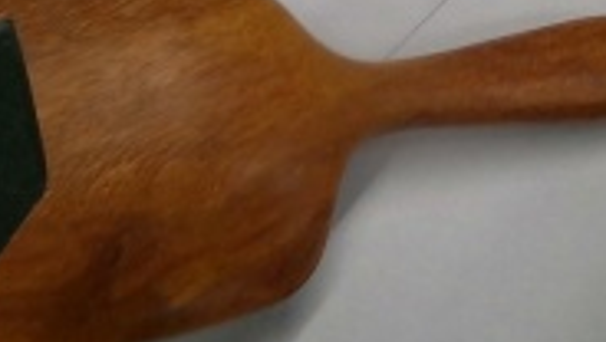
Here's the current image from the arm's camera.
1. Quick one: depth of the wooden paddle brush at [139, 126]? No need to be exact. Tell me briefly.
Looks like 0.14 meters.
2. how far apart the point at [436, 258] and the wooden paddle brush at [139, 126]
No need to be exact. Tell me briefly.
approx 0.08 meters
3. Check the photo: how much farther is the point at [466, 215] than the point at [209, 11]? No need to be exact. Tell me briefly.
Depth difference is 0.04 meters.
